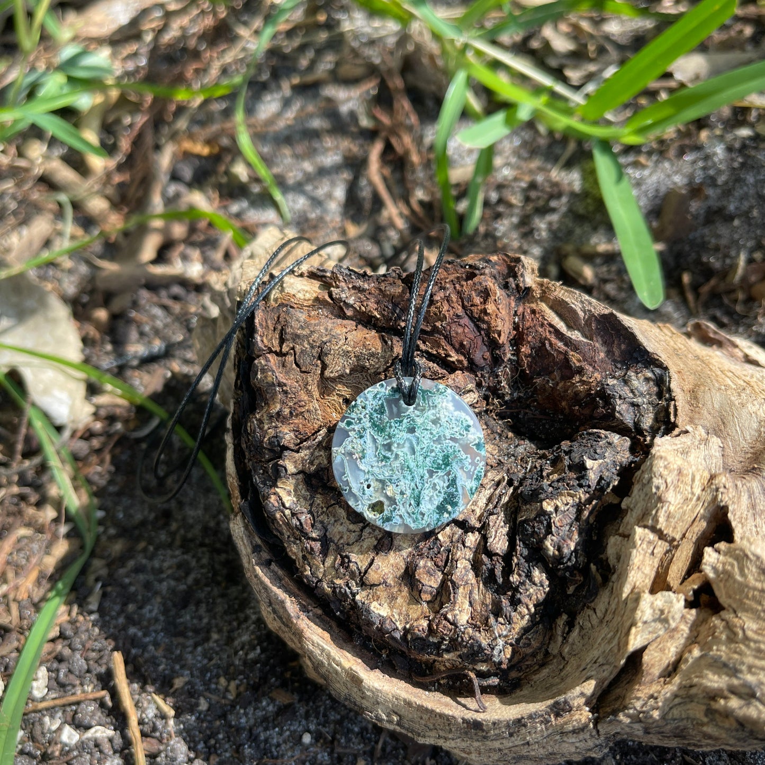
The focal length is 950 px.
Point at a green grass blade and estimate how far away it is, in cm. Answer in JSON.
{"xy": [442, 142], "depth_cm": 26.6}
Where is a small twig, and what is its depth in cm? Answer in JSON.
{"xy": [65, 701], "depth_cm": 20.7}
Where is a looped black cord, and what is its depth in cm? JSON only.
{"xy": [223, 353], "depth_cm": 20.5}
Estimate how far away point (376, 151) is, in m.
0.301
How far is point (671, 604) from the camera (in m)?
0.168
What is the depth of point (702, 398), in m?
0.188
